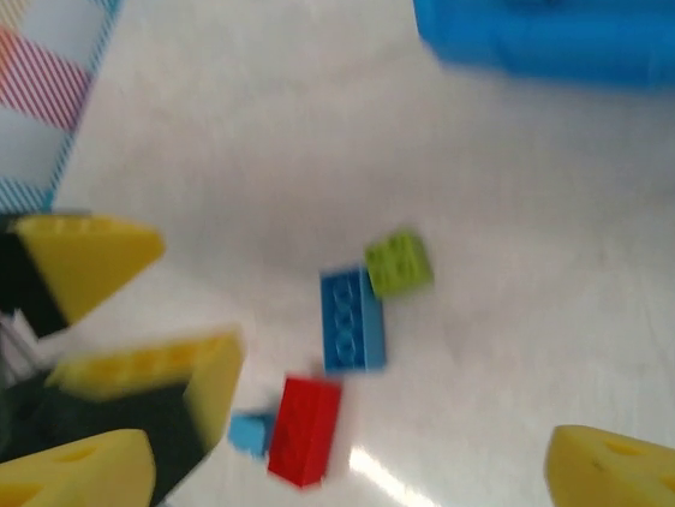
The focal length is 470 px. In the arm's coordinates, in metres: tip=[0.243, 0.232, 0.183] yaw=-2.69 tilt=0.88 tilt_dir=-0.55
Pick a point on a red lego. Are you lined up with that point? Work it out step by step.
Red lego: at (304, 429)
Spot straight below the gripper: (539, 415)
Error right in the image ≈ -0.135 m
Error up in the image ≈ -0.009 m
Image right, in the arm's axes = (cos(yaw), sin(yaw)) = (cos(-2.69), sin(-2.69)) = (-0.900, -0.436)
Image up, in the arm's axes = (-sin(yaw), cos(yaw)) = (0.436, -0.900)
Move = error right × image right + error up × image up = -0.135 × (-0.900, -0.436) + (-0.009) × (0.436, -0.900) = (0.118, 0.067) m
Target = tip + move = (0.243, 0.232) + (0.118, 0.067) = (0.361, 0.299) m
Length of the move = √(0.118² + 0.067²) = 0.136 m
Lined up (within 0.02 m)? 0.136 ≥ 0.02, so no
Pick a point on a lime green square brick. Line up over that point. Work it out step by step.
Lime green square brick: at (398, 261)
Spot straight below the gripper: (539, 415)
Error right in the image ≈ -0.065 m
Error up in the image ≈ 0.086 m
Image right, in the arm's axes = (cos(yaw), sin(yaw)) = (cos(-2.69), sin(-2.69)) = (-0.900, -0.436)
Image up, in the arm's axes = (-sin(yaw), cos(yaw)) = (0.436, -0.900)
Move = error right × image right + error up × image up = -0.065 × (-0.900, -0.436) + 0.086 × (0.436, -0.900) = (0.096, -0.049) m
Target = tip + move = (0.243, 0.232) + (0.096, -0.049) = (0.339, 0.183) m
Length of the move = √(0.096² + (-0.049)²) = 0.108 m
Lined up before moving (within 0.02 m)? 0.108 ≥ 0.02, so no
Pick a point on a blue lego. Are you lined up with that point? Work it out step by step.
Blue lego: at (352, 311)
Spot straight below the gripper: (539, 415)
Error right in the image ≈ -0.096 m
Error up in the image ≈ 0.060 m
Image right, in the arm's axes = (cos(yaw), sin(yaw)) = (cos(-2.69), sin(-2.69)) = (-0.900, -0.436)
Image up, in the arm's axes = (-sin(yaw), cos(yaw)) = (0.436, -0.900)
Move = error right × image right + error up × image up = -0.096 × (-0.900, -0.436) + 0.060 × (0.436, -0.900) = (0.113, -0.012) m
Target = tip + move = (0.243, 0.232) + (0.113, -0.012) = (0.356, 0.220) m
Length of the move = √(0.113² + (-0.012)²) = 0.114 m
Lined up (within 0.02 m)? 0.114 ≥ 0.02, so no
